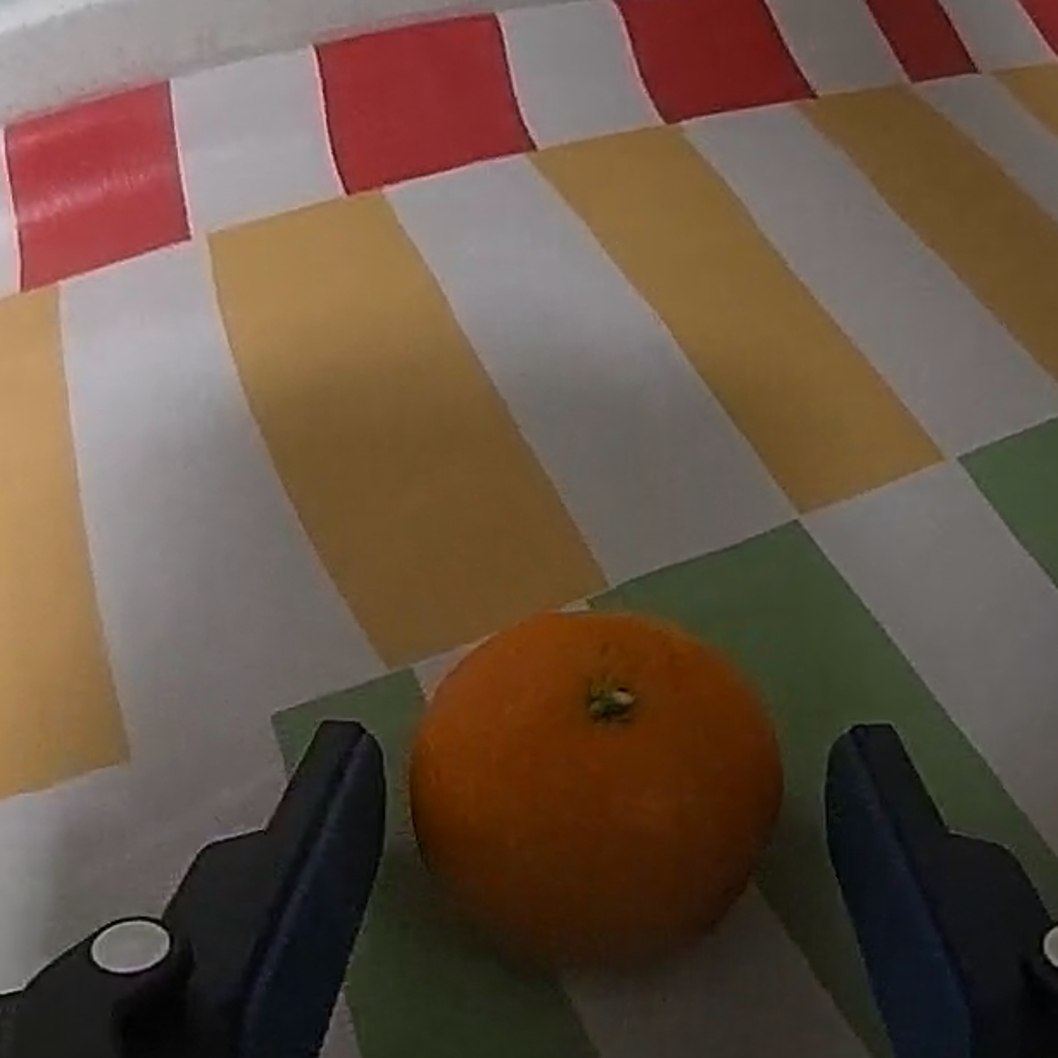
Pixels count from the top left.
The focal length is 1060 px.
Input: Edge to edge, how wide is the large orange @ (594, 784) (cm)?
Output: 4.1 cm
Input: Find which of the striped kitchen cloth @ (446, 340) and the large orange @ (594, 784) lies farther from the camera.
Output: The striped kitchen cloth
